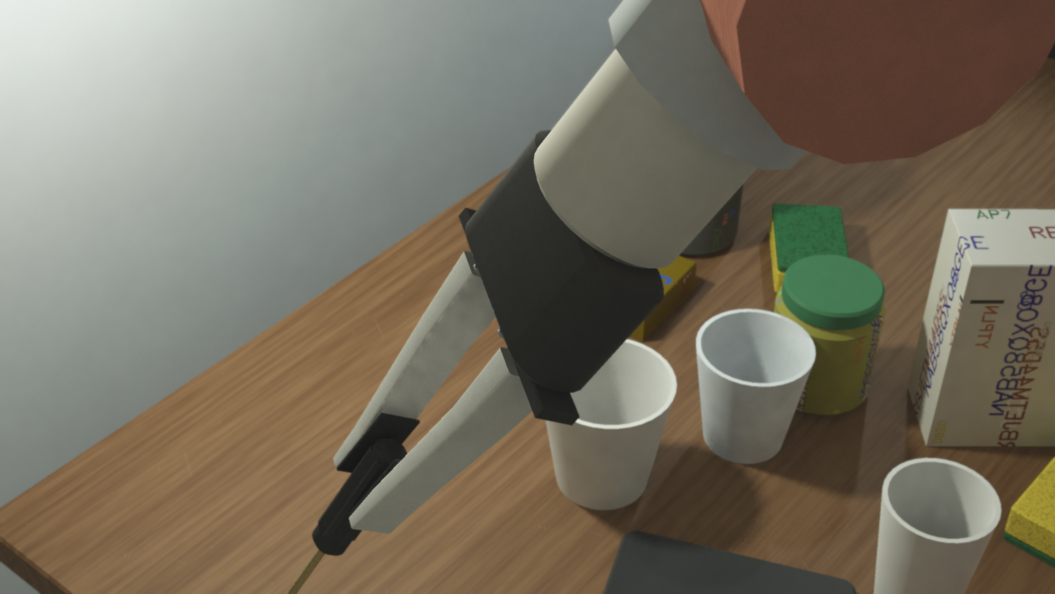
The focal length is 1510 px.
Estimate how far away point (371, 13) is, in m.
1.31
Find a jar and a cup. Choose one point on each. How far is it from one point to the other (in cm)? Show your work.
Jar: at (835, 328), depth ≈ 102.7 cm
Cup: at (752, 357), depth ≈ 105.9 cm
Difference in the image plane ≈ 5.6 cm
Depth difference = 105.9 - 102.7 = 3.2 cm
Total distance = √(difference in the image plane² + depth difference²) = √(5.6² + 3.2²) = 6.4 cm
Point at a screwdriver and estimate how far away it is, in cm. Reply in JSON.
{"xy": [352, 492], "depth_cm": 63.2}
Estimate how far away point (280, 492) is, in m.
1.01
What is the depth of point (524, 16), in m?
1.50
